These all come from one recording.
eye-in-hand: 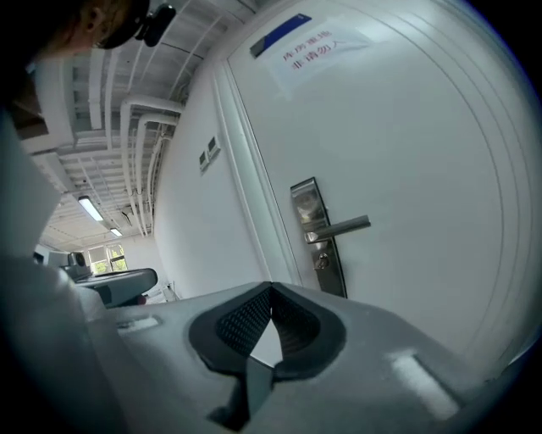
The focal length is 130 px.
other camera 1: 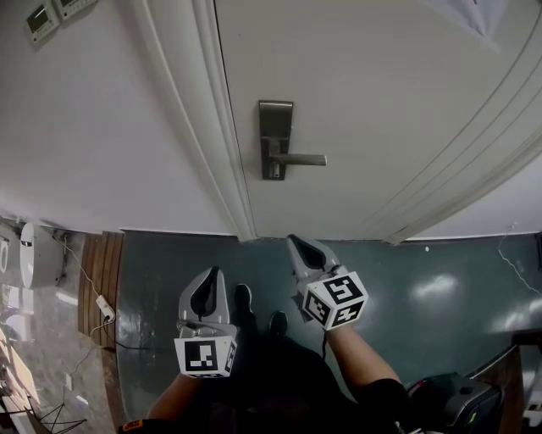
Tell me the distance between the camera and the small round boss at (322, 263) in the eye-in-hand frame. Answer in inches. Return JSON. {"value_in": 11.9}
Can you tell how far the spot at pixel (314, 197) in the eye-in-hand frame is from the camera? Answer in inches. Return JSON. {"value_in": 11.6}
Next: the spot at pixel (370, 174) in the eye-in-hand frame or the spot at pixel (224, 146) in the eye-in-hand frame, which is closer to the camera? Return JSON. {"value": "spot at pixel (370, 174) in the eye-in-hand frame"}
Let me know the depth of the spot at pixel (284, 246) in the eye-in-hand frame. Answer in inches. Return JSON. {"value_in": 14.6}
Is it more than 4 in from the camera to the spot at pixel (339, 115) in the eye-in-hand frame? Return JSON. {"value": true}
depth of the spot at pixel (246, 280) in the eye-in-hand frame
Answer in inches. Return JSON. {"value_in": 19.9}
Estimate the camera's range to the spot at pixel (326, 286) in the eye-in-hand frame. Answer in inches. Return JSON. {"value_in": 12.0}
